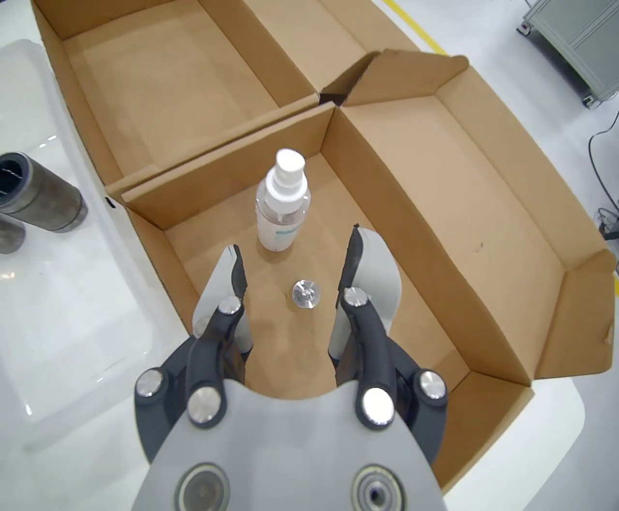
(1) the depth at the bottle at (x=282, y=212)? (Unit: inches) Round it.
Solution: 6in
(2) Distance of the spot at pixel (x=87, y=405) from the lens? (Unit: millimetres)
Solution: 194mm
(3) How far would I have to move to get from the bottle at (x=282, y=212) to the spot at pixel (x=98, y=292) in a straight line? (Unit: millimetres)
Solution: 208mm
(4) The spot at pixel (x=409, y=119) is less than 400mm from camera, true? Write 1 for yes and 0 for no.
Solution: 1
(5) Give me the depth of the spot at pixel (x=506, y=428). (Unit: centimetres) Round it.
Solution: 17cm
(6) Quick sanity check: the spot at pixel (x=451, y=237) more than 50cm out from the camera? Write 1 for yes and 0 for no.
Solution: 0
